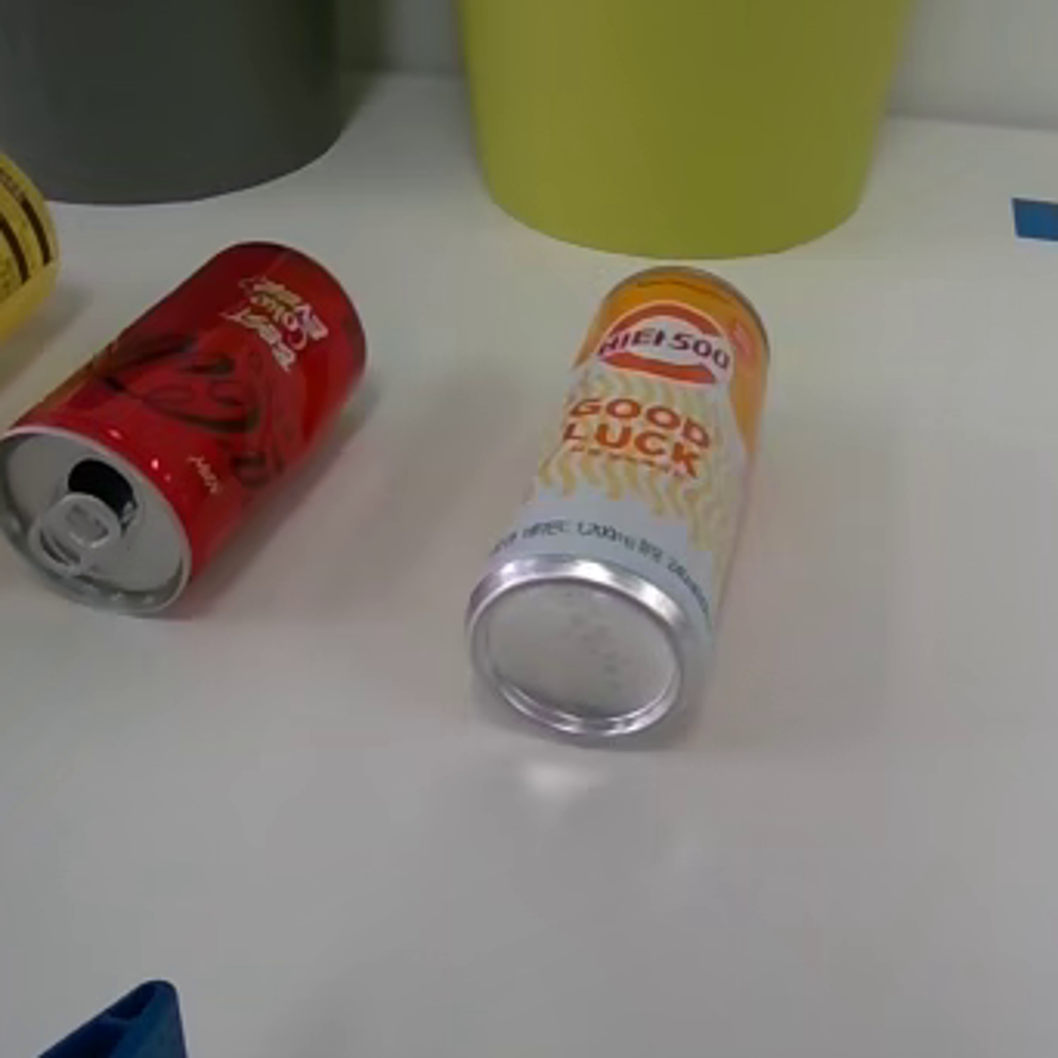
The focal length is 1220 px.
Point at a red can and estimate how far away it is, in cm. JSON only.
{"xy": [143, 468], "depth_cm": 26.9}
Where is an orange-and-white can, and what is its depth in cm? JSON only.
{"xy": [620, 564], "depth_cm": 24.0}
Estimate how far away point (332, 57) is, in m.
0.51
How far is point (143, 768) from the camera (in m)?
0.26
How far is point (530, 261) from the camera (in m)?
0.45
